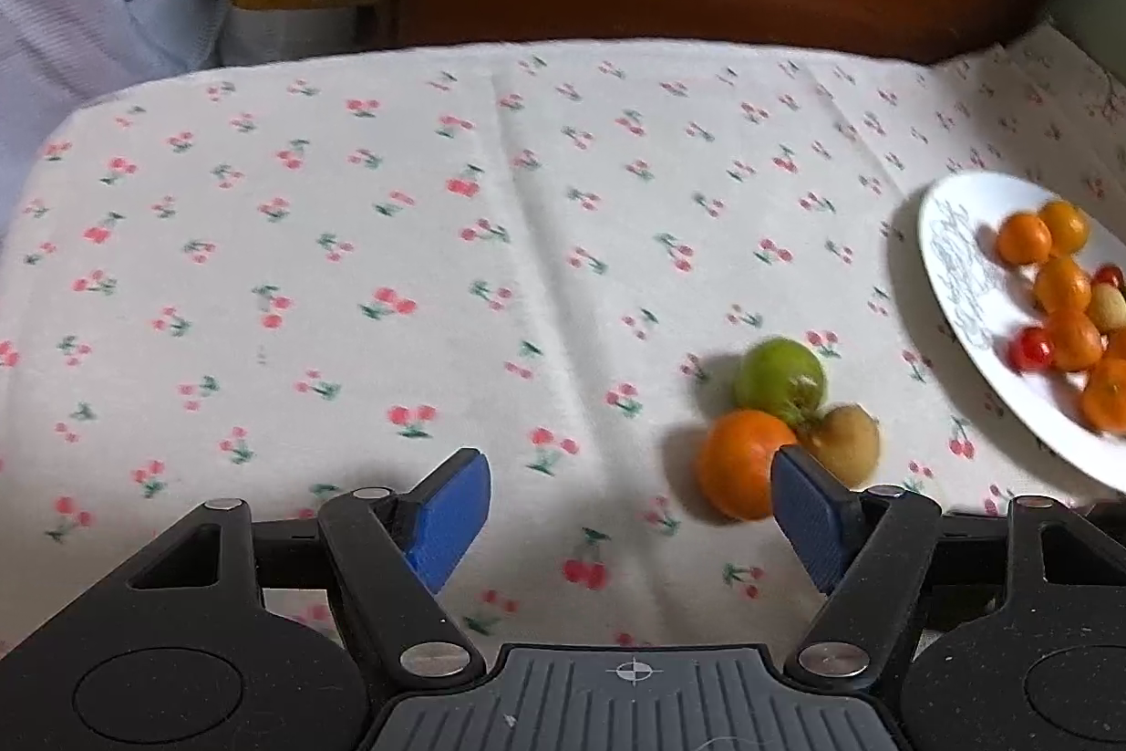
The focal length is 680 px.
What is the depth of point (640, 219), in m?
0.275
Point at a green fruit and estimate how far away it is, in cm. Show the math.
Position in the image: (779, 380)
Edge pixels: (740, 363), (823, 396)
Apparent size = √((823 - 740)² + (396 - 363)²) = 89 px
Real size ≈ 2.9 cm
Depth = focal length · real size / apparent size = 680 · 2.9 / 89 = 22.2 cm
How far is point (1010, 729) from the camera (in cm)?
4.3
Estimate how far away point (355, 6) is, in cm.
48.2
